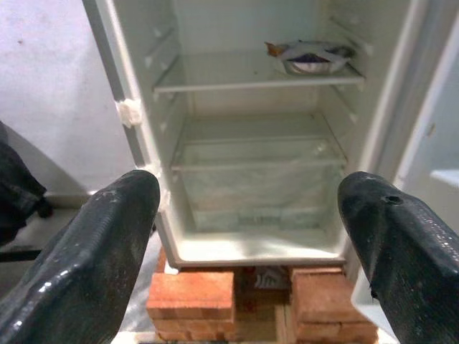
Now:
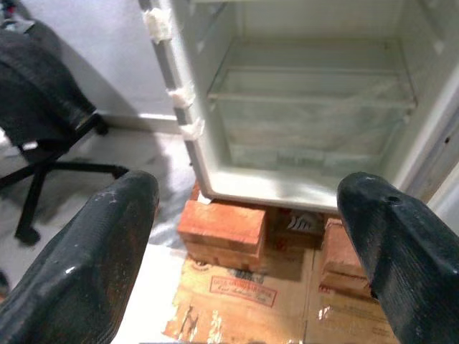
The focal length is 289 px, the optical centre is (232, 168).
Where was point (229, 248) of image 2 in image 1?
[202, 318]
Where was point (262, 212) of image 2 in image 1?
[231, 274]
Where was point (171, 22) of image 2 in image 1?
[141, 109]
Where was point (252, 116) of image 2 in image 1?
[212, 183]
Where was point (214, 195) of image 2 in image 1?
[181, 263]
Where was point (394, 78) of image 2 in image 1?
[324, 141]
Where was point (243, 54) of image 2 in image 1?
[196, 130]
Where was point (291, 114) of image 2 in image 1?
[247, 178]
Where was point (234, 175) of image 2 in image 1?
[199, 241]
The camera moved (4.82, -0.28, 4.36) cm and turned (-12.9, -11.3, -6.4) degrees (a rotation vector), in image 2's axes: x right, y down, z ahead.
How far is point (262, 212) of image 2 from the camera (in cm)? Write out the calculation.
In image 1: (231, 274)
Lens distortion: small
Without the rotation = (231, 274) rotated by (12.9, 11.3, 6.4) degrees = (279, 208)
Parallax in x = 279 − 262 = 17 px
Pixels from centre = 279 − 232 = 47 px
Depth = (focal length × move right − pixels from centre × move ahead) ÷ parallax = (289 × 4.82 − 47 × 4.36) ÷ 17 = (1392.98 − 204.92) ÷ 17 = 1188.06 ÷ 17 = 69.9 cm
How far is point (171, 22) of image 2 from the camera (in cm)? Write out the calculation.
In image 1: (141, 109)
Lens distortion: small
Without the rotation = (141, 109) rotated by (12.9, 11.3, 6.4) degrees = (207, 33)
Parallax in x = 207 − 171 = 36 px
Pixels from centre = 207 − 232 = -25 px
Depth = (focal length × move right − pixels from centre × move ahead) ÷ parallax = (289 × 4.82 − (-25) × 4.36) ÷ 36 = (1392.98 − (-109)) ÷ 36 = 1501.98 ÷ 36 = 41.7 cm
